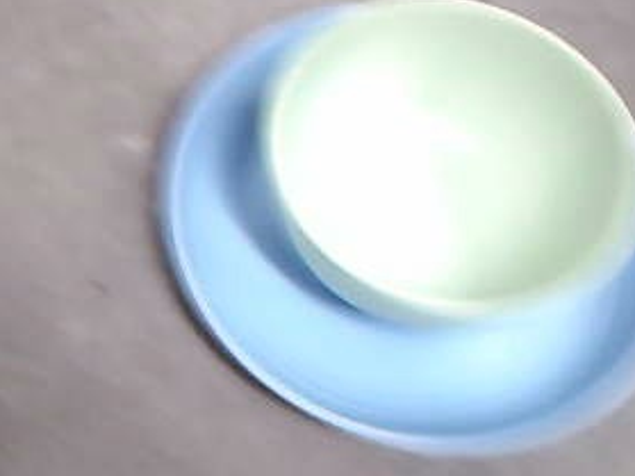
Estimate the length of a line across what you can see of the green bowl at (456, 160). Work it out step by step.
Actual size ≈ 14.1 cm
Edges: (273, 189), (632, 117)
Size in the image = √((632 − 273)² + (189 − 117)²) = 366 px
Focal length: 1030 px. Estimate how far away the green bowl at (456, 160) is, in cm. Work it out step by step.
Distance = focal length × actual size / size in the image = 1030 × 14.1 / 366 = 39.7 cm
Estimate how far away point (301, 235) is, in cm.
36.9
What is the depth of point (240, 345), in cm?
37.6
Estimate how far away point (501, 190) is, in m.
0.419
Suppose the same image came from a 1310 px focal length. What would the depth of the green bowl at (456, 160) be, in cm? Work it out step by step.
Distance = focal length × actual size / size in the image = 1310 × 14.1 / 366 = 50.5 cm
